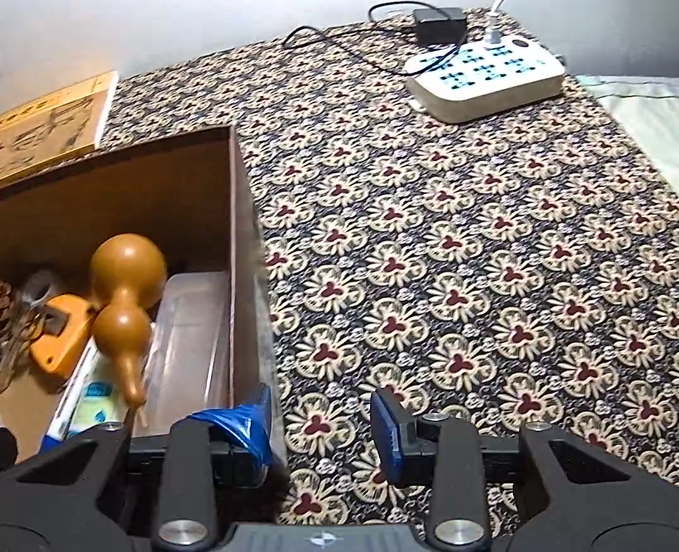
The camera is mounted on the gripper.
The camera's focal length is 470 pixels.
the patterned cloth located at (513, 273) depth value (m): 0.33
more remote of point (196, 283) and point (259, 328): point (196, 283)
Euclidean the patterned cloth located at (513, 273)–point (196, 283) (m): 0.23
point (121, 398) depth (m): 0.27
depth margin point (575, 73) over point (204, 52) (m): 0.13
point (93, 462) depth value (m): 0.07
